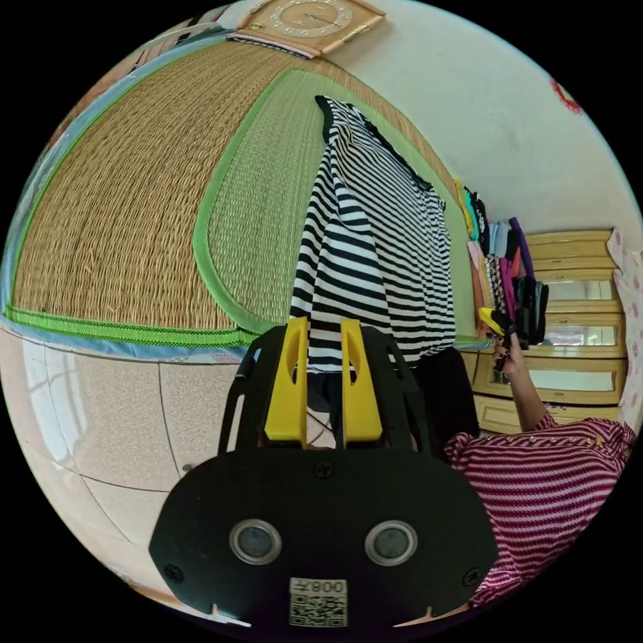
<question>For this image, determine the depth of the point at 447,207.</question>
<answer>Around 59.9 cm</answer>
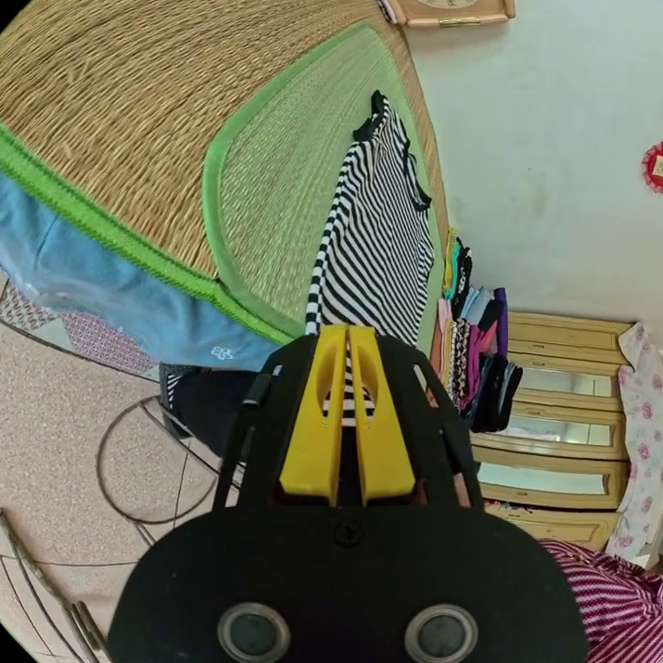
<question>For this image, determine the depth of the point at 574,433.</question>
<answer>Around 124.3 cm</answer>
